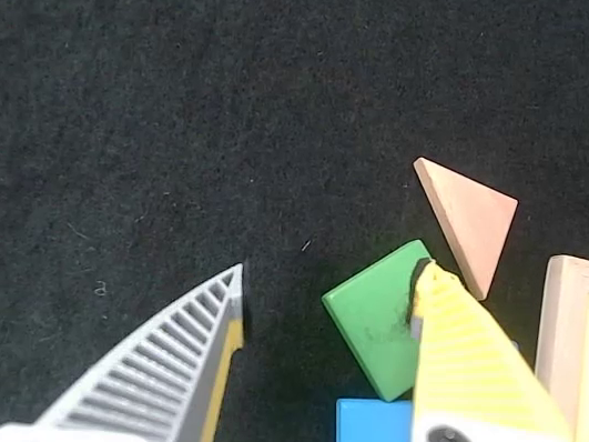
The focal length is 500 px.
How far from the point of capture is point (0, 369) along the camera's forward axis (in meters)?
0.145

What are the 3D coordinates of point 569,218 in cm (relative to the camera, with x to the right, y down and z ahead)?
(9.2, -0.1, 17.3)

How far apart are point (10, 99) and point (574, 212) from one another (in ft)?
0.619

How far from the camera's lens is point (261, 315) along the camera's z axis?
15.6 centimetres

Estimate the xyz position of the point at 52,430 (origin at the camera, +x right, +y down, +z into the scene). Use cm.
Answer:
(-3.6, 3.1, 7.5)

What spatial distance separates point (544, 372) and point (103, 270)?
139 millimetres

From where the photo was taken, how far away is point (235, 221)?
16.0 cm

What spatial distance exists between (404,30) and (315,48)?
0.033m

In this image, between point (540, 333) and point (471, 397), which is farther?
point (540, 333)

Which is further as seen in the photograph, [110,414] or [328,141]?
[328,141]

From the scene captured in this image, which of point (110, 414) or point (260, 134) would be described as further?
point (260, 134)

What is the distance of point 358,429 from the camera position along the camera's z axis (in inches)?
5.82

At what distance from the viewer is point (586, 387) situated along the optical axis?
161 mm

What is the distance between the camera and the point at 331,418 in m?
0.153

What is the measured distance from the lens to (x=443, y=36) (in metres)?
0.179

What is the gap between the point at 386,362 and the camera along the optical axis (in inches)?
5.97
